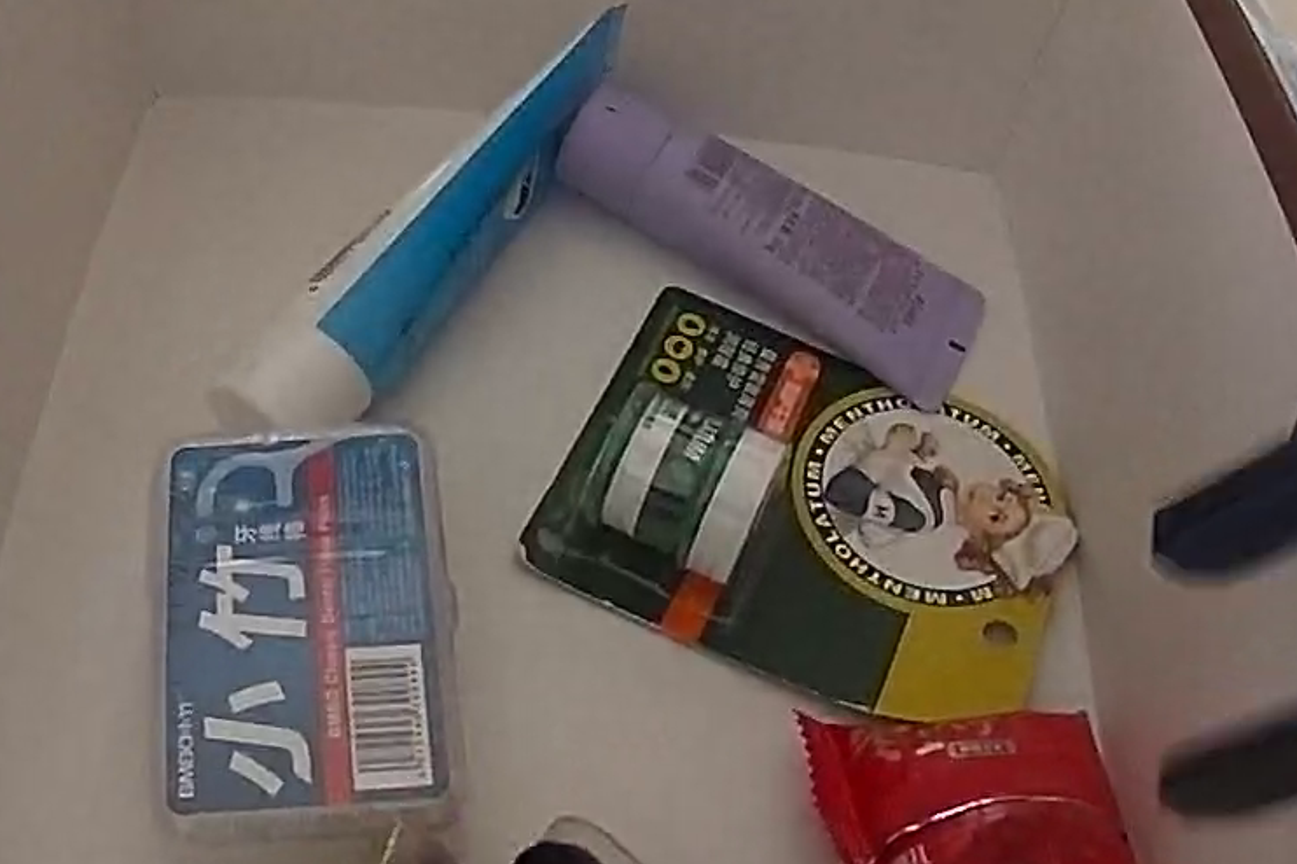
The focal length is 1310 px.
If the blue toothpaste tube at (x=462, y=209) were moved to the other side of the red snack packet at (x=986, y=829), which way would it travel in the picture, right or left? right
Reading the image from right to left, which do you come to first, the red snack packet at (x=986, y=829) or the blue toothpaste tube at (x=462, y=209)? the red snack packet
If the blue floss case at (x=313, y=628) were dragged vertically to the bottom of the photo, would the bottom-left quarter contain it? yes
